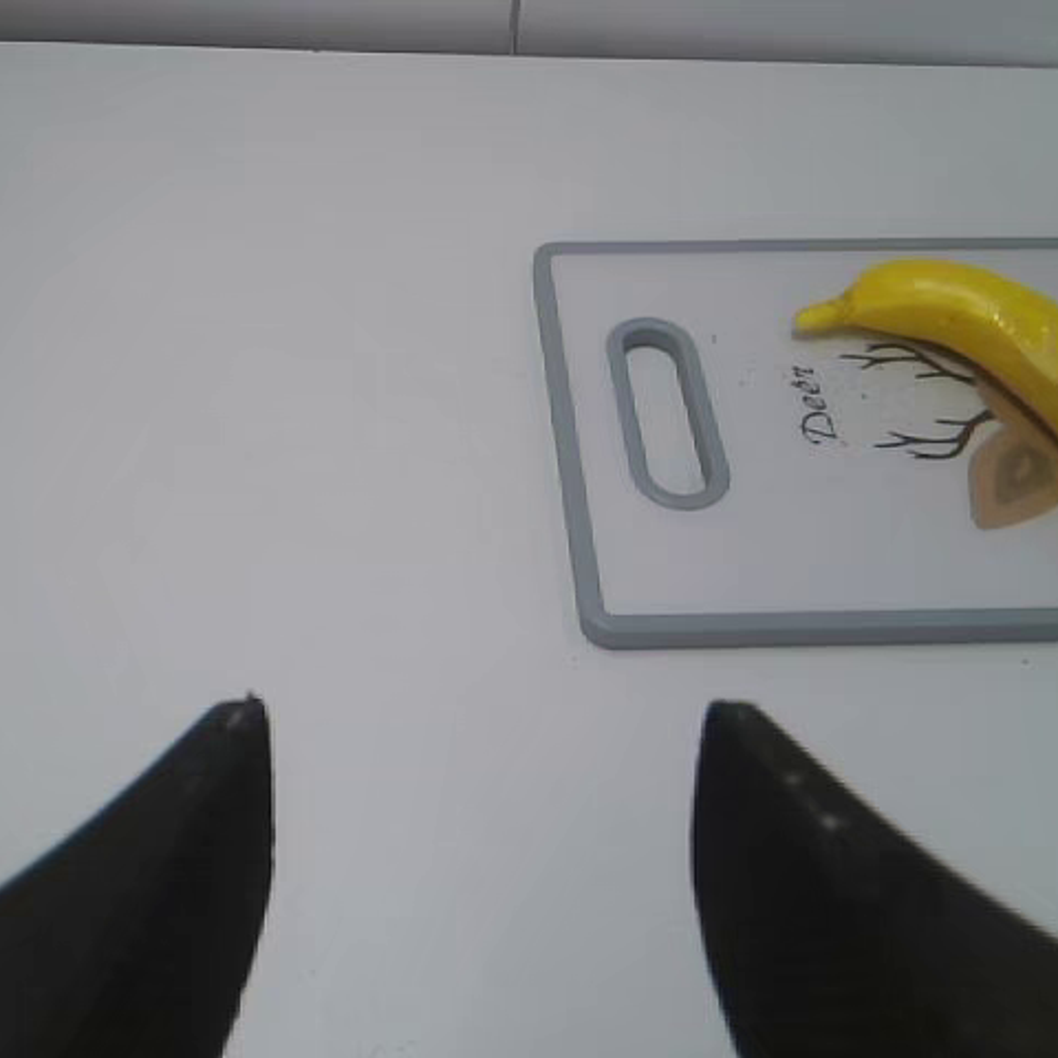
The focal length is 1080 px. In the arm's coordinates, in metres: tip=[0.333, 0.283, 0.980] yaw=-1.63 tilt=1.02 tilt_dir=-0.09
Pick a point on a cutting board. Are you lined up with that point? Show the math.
Cutting board: at (585, 530)
Spot straight below the gripper: below the image
Gap right in the image ≈ 0.054 m
Gap up in the image ≈ 0.199 m
Image right, in the arm's axes = (cos(yaw), sin(yaw)) = (cos(-1.63), sin(-1.63)) = (-0.059, -0.998)
Image up, in the arm's axes = (-sin(yaw), cos(yaw)) = (0.998, -0.059)
Move = gap right * image right + gap up * image up = 0.054 * (-0.059, -0.998) + 0.199 * (0.998, -0.059) = (0.195, -0.066) m
New position = tip + move = (0.333, 0.283) + (0.195, -0.066) = (0.528, 0.217) m
Length of the move = sqrt(0.195^2 + (-0.066)^2) = 0.206 m
Lined up (within 0.02 m)? 0.206 >= 0.02, so no
